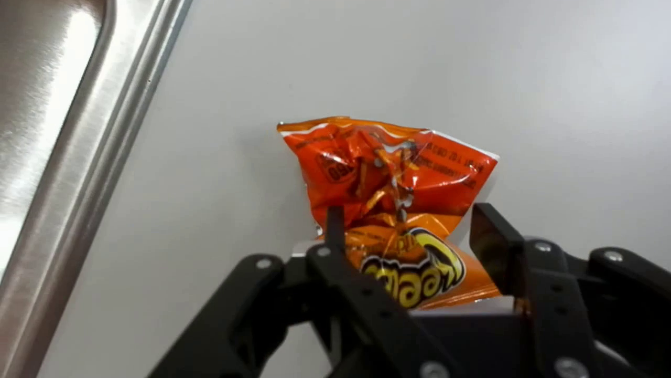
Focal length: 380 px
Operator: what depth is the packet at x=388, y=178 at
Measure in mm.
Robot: 196 mm
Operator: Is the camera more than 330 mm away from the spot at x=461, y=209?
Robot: nope
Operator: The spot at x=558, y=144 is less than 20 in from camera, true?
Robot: yep
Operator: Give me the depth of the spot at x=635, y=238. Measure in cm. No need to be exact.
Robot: 25 cm
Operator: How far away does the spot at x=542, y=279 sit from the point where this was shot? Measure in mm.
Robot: 100 mm
